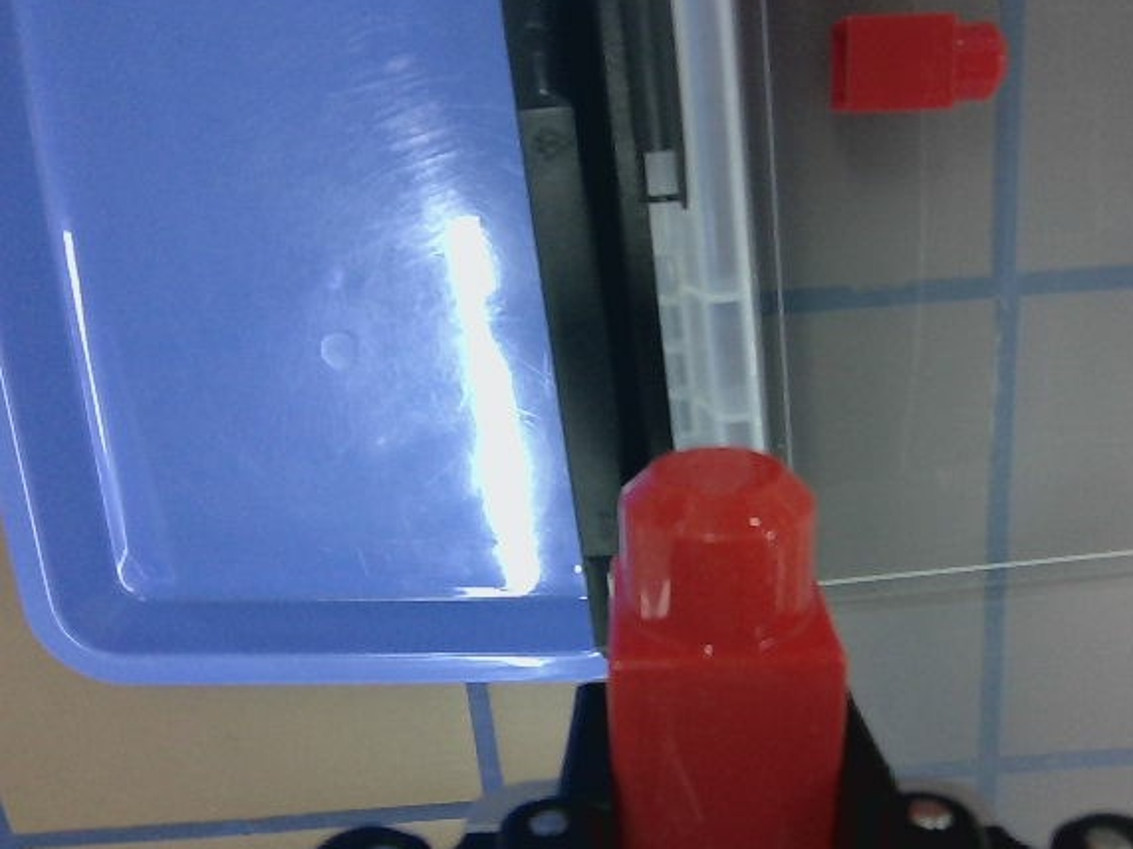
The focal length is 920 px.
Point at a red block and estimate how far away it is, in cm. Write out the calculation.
Pixel: (725, 651)
Opposite edges: (612, 664), (846, 664)
Span in the image = 846 − 612 = 234 px
True span ≈ 3.0 cm
Distance = focal length × true span ÷ span in the image = 920 × 3.0 ÷ 234 = 11.8 cm
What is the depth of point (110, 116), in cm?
34.4
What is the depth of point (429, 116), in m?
0.346
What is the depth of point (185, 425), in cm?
38.1
